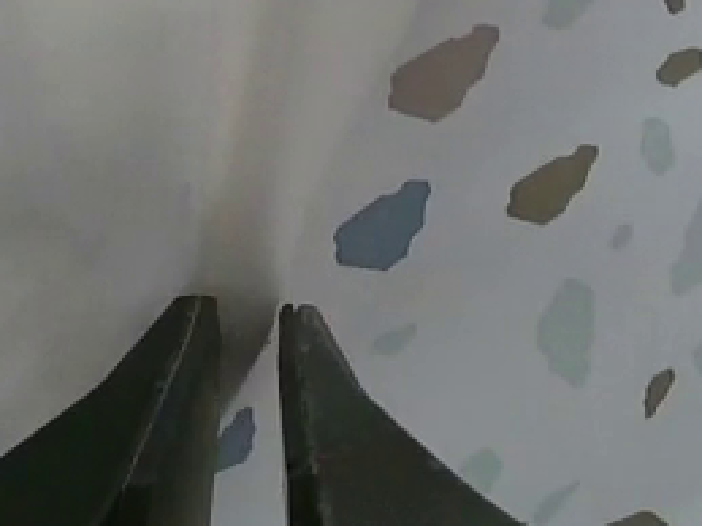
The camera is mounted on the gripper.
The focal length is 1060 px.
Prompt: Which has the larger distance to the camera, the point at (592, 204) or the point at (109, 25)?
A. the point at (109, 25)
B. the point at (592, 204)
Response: B

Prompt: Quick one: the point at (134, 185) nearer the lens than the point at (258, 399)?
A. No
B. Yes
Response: B

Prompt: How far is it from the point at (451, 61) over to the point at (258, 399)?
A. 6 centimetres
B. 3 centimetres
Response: A

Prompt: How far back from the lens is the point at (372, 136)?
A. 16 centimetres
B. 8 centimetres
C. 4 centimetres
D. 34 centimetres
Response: A

